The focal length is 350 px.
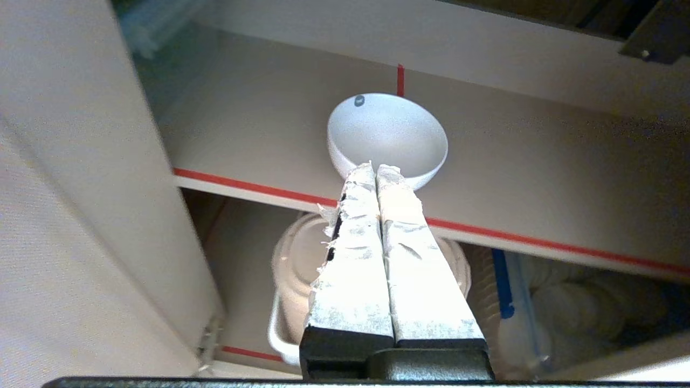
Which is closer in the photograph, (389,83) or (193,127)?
(193,127)

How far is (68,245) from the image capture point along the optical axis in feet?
0.69

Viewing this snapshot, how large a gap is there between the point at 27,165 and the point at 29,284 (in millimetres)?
69

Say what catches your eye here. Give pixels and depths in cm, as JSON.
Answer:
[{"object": "dish", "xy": [388, 134], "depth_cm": 38.1}]

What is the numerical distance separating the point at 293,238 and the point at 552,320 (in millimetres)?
426

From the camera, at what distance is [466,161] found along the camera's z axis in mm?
420

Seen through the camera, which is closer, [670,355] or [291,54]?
[670,355]

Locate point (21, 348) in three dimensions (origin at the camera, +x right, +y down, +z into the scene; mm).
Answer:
(-185, 87, 197)

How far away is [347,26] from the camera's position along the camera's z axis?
1.594 feet

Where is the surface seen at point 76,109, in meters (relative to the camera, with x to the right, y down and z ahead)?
(-0.151, -0.049, 0.194)

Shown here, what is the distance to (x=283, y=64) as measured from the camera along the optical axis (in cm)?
47.1

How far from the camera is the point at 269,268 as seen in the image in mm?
727

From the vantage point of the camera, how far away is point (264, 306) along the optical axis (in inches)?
26.46

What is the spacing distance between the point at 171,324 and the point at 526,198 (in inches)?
17.20

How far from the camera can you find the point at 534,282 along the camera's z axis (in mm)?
568

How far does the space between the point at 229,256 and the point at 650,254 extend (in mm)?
683

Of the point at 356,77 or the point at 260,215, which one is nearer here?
the point at 356,77

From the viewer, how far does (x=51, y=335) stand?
217 millimetres
